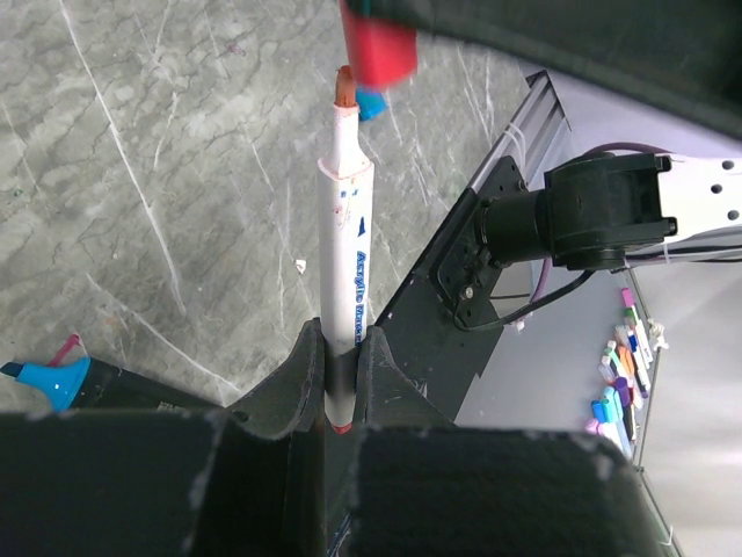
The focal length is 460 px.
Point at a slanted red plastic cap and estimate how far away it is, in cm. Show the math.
Location: (383, 46)
Endpoints: (347, 47), (415, 36)
Size in pixels = sqrt((415 - 347)^2 + (47 - 36)^2) = 69 px
Real size: about 1.1 cm
Distance = focal length * real size / size in pixels = 460 * 1.1 / 69 = 7.3 cm
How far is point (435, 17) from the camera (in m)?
0.07
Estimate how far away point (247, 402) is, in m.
0.09
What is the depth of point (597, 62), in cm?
7.2
